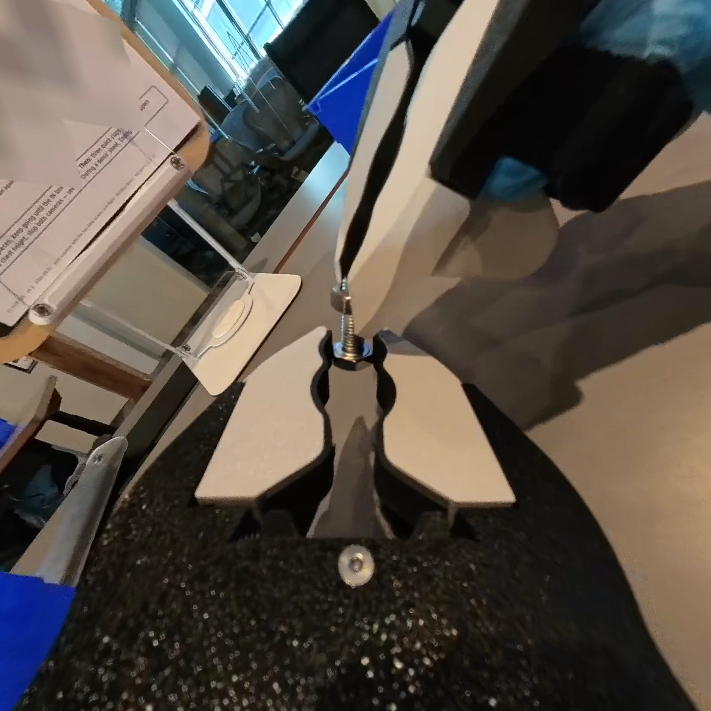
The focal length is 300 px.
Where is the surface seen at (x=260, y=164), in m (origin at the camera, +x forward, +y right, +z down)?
(3.186, -1.009, -2.027)

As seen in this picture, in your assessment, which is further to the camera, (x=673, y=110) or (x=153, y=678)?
(x=673, y=110)

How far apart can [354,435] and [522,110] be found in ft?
0.542

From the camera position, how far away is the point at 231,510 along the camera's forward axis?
0.061 meters

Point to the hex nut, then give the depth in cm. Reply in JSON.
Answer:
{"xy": [349, 353], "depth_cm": 12.2}

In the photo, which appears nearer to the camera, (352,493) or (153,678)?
(153,678)

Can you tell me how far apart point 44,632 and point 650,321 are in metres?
0.369

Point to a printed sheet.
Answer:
(80, 194)

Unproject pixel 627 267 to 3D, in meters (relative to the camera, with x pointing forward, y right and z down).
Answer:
(0.145, 0.129, -0.042)

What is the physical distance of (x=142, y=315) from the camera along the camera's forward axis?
323.0cm

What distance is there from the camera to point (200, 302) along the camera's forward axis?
11.756 ft

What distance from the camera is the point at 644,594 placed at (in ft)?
0.303

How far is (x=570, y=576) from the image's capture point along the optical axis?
0.053 metres

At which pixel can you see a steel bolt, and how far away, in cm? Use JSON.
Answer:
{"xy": [346, 318], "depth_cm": 11.6}

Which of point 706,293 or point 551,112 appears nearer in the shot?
point 551,112

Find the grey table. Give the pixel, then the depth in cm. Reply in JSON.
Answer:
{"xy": [618, 461], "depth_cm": 11.1}

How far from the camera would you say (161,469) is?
0.068m

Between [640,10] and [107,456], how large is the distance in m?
0.538

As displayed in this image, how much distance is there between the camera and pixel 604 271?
151 mm

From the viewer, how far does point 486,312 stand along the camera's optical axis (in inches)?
7.08

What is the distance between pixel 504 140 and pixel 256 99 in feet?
13.514
